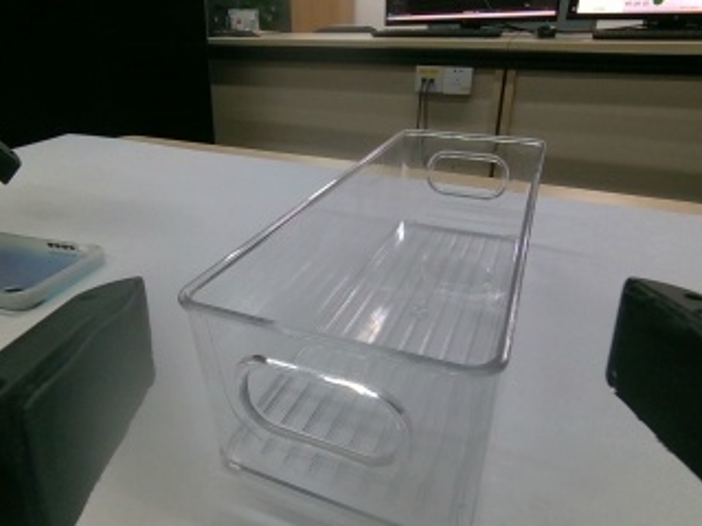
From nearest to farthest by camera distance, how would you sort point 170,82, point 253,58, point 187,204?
1. point 187,204
2. point 170,82
3. point 253,58

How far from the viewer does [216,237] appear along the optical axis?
0.358 metres

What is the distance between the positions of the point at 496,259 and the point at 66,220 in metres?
0.344

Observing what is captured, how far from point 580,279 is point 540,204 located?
0.129m

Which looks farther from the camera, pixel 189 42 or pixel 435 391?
pixel 189 42

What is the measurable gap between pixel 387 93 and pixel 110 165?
115.2 cm

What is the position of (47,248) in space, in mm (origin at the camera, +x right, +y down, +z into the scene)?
(-219, -10, 334)

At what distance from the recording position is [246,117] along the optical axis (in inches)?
68.25

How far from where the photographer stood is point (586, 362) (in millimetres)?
232

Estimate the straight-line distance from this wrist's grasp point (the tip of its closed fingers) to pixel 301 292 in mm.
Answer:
119

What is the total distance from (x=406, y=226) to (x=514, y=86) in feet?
4.032

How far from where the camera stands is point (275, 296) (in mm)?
203

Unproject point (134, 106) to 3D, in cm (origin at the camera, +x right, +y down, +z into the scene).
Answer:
(-55.0, -39.9, 118.7)

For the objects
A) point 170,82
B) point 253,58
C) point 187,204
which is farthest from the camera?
point 253,58

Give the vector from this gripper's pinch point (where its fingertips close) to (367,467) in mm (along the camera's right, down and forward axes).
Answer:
(1, 66, 55)

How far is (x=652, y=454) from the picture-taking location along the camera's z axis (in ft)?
0.607

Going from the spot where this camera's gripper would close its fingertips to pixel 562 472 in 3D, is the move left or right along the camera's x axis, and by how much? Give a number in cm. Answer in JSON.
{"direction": "right", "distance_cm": 7.3}

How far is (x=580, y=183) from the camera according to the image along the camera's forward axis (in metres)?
1.469

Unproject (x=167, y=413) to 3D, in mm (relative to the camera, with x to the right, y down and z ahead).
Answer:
(-79, 65, 202)

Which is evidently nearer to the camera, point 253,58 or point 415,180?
point 415,180

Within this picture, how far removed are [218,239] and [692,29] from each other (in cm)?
167.3

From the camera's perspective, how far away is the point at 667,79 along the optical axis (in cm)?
127.0

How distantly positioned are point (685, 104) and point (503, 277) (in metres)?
1.332

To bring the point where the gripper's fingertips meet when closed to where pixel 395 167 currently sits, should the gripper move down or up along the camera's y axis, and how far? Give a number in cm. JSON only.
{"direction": "up", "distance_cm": 7.4}

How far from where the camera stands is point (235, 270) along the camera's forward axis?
0.169 metres

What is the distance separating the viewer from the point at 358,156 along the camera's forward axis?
5.424 ft

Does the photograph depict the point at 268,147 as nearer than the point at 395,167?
No
